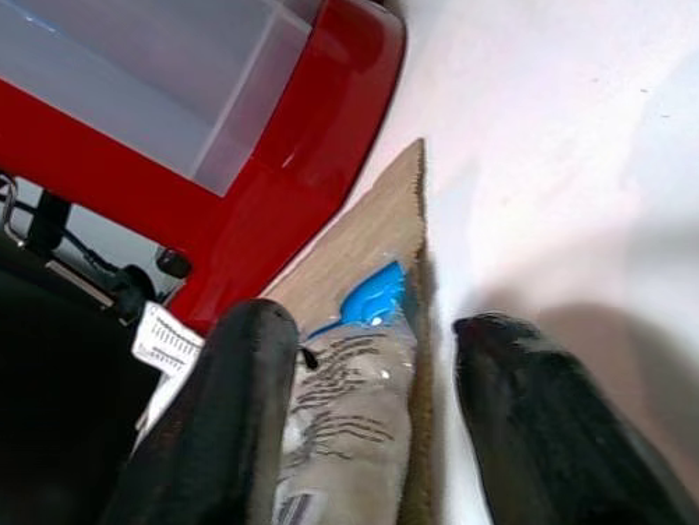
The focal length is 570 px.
packet visible ... Y
